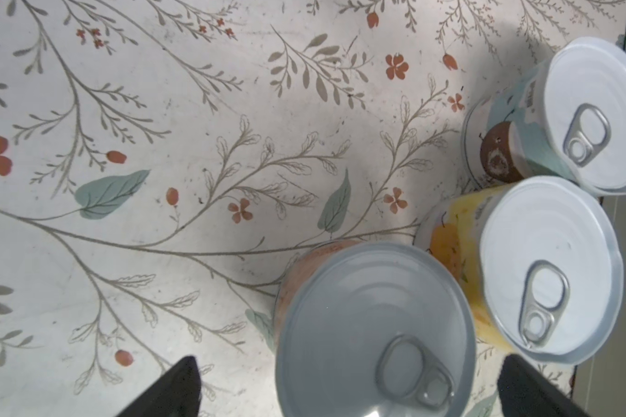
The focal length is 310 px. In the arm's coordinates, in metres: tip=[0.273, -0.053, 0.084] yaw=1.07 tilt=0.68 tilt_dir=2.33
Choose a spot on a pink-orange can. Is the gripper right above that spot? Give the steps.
Pink-orange can: pixel (375, 302)
Where the gripper would land: (337, 362)
Error right in the picture: about 0.014 m
Error up in the picture: about 0.018 m
Picture right, in the arm's axes = (cos(yaw), sin(yaw)) = (cos(1.07), sin(1.07)) = (0.480, 0.877)
Picture up, in the arm's axes = (-sin(yaw), cos(yaw)) = (-0.877, 0.480)
Move = error right * picture right + error up * picture up = 0.014 * (0.480, 0.877) + 0.018 * (-0.877, 0.480) = (-0.009, 0.021) m
New position = tip + move = (0.273, -0.053) + (-0.009, 0.021) = (0.264, -0.032) m
Length of the move = sqrt((-0.009)^2 + 0.021^2) = 0.023 m
Lined up (within 0.02 m)? 0.023 >= 0.02, so no
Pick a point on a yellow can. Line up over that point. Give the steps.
Yellow can: pixel (548, 269)
Where the gripper would land: (337, 362)
Error right in the picture: about 0.093 m
Error up in the picture: about 0.028 m
Picture right, in the arm's axes = (cos(yaw), sin(yaw)) = (cos(1.07), sin(1.07)) = (0.480, 0.877)
Picture up, in the arm's axes = (-sin(yaw), cos(yaw)) = (-0.877, 0.480)
Move = error right * picture right + error up * picture up = 0.093 * (0.480, 0.877) + 0.028 * (-0.877, 0.480) = (0.020, 0.095) m
New position = tip + move = (0.273, -0.053) + (0.020, 0.095) = (0.293, 0.042) m
Length of the move = sqrt(0.020^2 + 0.095^2) = 0.097 m
Already lined up (within 0.02 m)? 0.097 >= 0.02, so no
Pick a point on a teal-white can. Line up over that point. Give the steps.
Teal-white can: pixel (601, 117)
Where the gripper would land: (337, 362)
Error right in the picture: about 0.132 m
Error up in the picture: about 0.096 m
Picture right, in the arm's axes = (cos(yaw), sin(yaw)) = (cos(1.07), sin(1.07)) = (0.480, 0.877)
Picture up, in the arm's axes = (-sin(yaw), cos(yaw)) = (-0.877, 0.480)
Move = error right * picture right + error up * picture up = 0.132 * (0.480, 0.877) + 0.096 * (-0.877, 0.480) = (-0.021, 0.162) m
New position = tip + move = (0.273, -0.053) + (-0.021, 0.162) = (0.252, 0.109) m
Length of the move = sqrt((-0.021)^2 + 0.162^2) = 0.163 m
Already lined up (within 0.02 m)? 0.163 >= 0.02, so no
